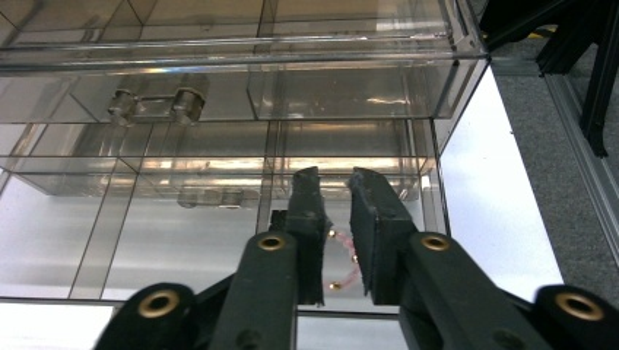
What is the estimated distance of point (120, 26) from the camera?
155mm

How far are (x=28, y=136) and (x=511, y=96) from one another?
1198 millimetres

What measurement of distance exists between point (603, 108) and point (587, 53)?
0.319m

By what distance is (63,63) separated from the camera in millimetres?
116

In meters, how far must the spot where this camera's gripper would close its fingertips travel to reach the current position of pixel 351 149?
0.095

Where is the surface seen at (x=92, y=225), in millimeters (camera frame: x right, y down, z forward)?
(-133, 31, 194)

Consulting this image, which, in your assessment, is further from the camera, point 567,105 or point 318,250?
point 567,105

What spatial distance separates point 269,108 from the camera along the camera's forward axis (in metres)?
0.126

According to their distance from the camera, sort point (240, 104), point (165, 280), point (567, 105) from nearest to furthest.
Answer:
1. point (240, 104)
2. point (165, 280)
3. point (567, 105)

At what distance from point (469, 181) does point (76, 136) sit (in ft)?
0.842

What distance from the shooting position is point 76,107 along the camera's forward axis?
0.431 feet

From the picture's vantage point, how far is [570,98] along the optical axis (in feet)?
3.285

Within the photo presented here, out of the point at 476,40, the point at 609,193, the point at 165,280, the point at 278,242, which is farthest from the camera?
the point at 609,193

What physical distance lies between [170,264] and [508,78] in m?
1.226

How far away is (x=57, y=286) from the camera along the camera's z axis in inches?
6.92

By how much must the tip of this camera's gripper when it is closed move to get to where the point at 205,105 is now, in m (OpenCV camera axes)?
(-0.050, -0.034, 0.013)

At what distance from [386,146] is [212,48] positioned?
0.124m

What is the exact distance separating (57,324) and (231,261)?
9.4 centimetres

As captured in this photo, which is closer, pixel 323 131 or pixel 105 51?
pixel 105 51

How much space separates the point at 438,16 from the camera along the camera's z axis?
12.1 centimetres

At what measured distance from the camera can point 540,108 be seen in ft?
3.242

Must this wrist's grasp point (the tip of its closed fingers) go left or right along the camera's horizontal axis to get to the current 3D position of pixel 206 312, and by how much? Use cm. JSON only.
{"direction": "left", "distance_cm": 2.9}

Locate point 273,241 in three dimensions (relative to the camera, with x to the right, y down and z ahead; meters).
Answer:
(-0.008, 0.015, 0.071)

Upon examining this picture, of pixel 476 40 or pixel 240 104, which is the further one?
pixel 240 104

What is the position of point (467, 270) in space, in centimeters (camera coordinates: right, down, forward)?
(3.0, 1.8, 5.9)

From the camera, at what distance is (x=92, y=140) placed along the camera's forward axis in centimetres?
21.3

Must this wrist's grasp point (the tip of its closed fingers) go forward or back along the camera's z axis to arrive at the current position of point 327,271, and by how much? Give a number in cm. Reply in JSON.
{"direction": "forward", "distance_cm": 5.6}
